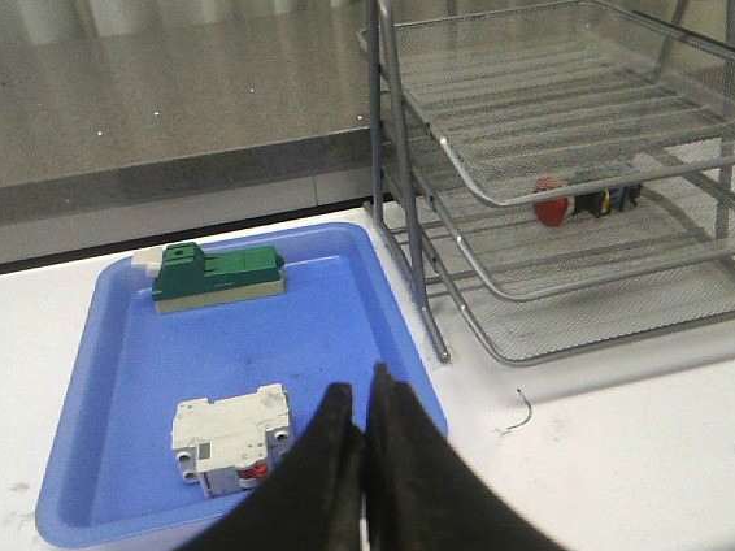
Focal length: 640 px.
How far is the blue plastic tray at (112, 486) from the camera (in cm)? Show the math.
Real size: about 26.0 cm
Opposite edges: (62, 414), (406, 328)
Size in the image = sqrt((406 - 62)^2 + (414 - 328)^2) = 355 px
Distance from the camera = focal length * real size / size in the image = 640 * 26.0 / 355 = 46.9 cm
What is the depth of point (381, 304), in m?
0.537
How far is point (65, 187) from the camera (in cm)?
65.8
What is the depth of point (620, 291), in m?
0.568
